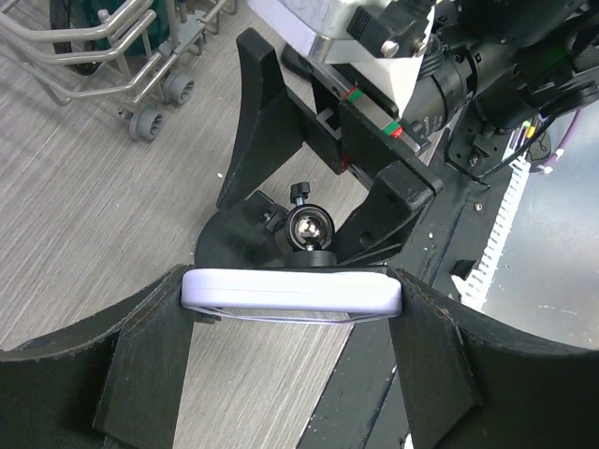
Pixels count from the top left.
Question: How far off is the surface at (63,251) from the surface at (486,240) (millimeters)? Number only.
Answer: 435

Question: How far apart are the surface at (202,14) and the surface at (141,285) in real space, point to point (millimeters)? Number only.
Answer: 234

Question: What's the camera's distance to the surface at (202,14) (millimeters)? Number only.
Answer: 296

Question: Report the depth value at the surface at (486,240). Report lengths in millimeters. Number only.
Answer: 427

